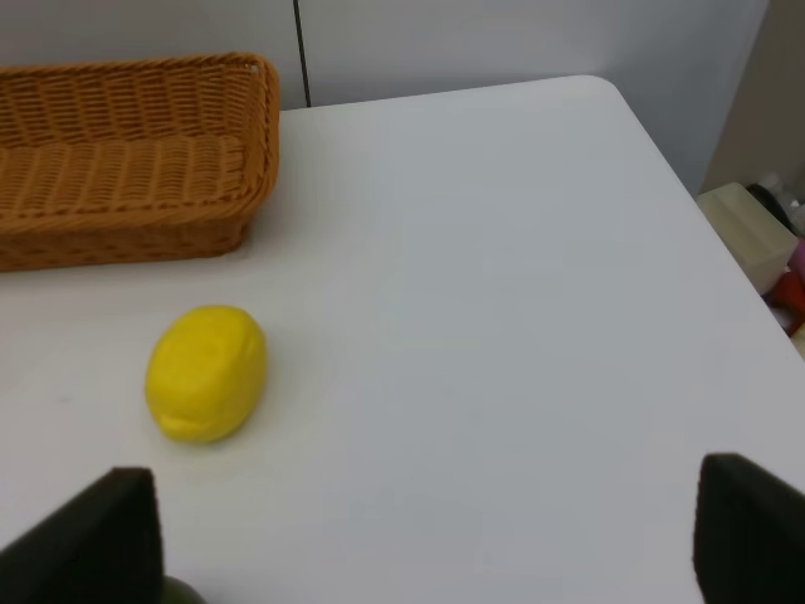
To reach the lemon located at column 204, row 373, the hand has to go left.
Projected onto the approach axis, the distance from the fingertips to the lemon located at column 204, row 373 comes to 10.2 inches.
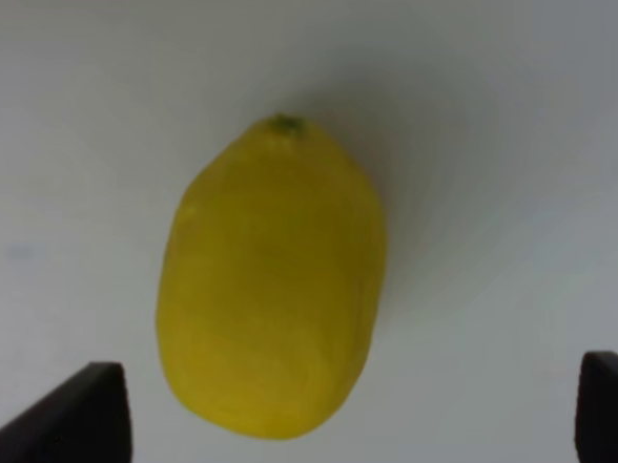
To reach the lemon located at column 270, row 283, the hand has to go left.
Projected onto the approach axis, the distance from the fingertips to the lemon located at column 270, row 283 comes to 1.2 inches.
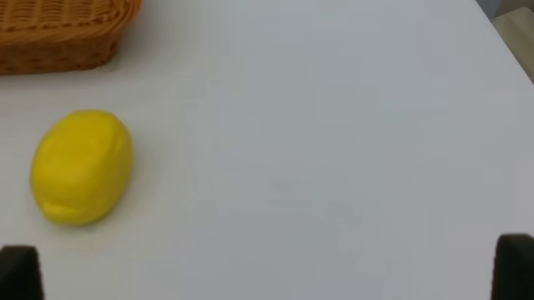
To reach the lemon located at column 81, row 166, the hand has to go left.
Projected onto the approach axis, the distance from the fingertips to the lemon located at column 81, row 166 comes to 10.2 inches.
